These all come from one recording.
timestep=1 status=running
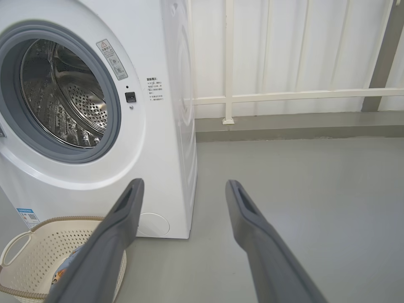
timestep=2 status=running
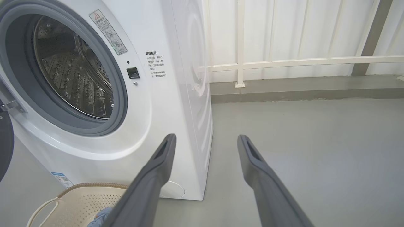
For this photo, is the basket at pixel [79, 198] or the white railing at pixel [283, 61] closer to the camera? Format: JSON {"result": "basket"}
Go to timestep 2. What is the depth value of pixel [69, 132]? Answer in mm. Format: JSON {"result_mm": 440}
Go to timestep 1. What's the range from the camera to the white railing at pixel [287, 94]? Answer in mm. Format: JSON {"result_mm": 1203}
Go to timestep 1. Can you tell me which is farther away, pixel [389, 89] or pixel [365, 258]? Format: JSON {"result": "pixel [389, 89]"}
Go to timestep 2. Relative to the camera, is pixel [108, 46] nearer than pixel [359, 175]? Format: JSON {"result": true}
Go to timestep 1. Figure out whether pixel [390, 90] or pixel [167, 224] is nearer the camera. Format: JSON {"result": "pixel [167, 224]"}
